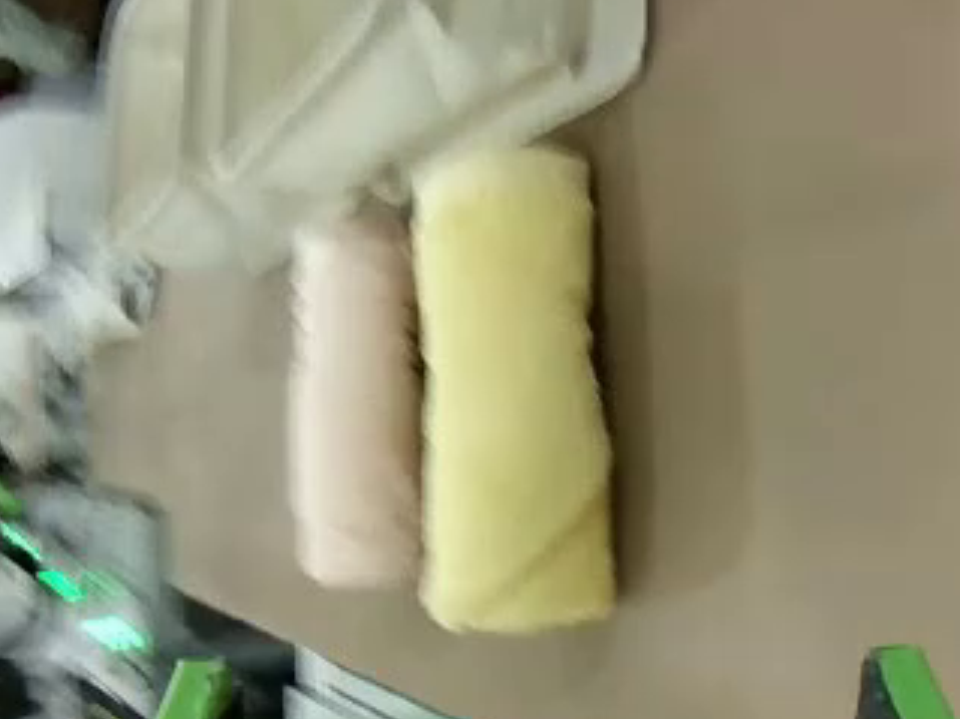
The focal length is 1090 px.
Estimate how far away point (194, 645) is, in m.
2.061
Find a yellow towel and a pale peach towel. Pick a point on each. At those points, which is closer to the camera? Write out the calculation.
Yellow towel: at (519, 561), depth ≈ 44.7 cm
Pale peach towel: at (359, 377), depth ≈ 59.6 cm
Compare the depths: 44.7 < 59.6
Answer: yellow towel
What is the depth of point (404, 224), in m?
0.647
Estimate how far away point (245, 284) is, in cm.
94.0
